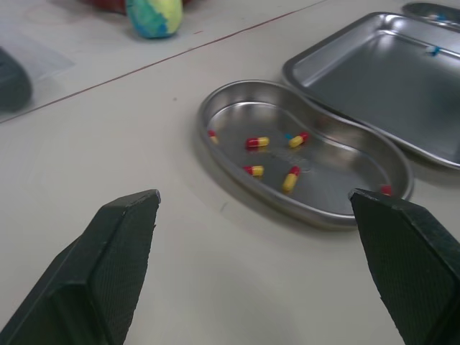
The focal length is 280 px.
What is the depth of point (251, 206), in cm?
19.8
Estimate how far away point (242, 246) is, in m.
0.177
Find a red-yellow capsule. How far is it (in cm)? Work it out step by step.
Position in the image: (259, 141)
Edge pixels: (245, 143), (269, 140)
Apparent span = sqrt((269 - 245)^2 + (143 - 140)^2) = 24 px
Actual span ≈ 2.1 cm
Depth = focal length * actual span / apparent span = 280 * 2.1 / 24 = 24.5 cm
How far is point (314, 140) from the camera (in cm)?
25.5
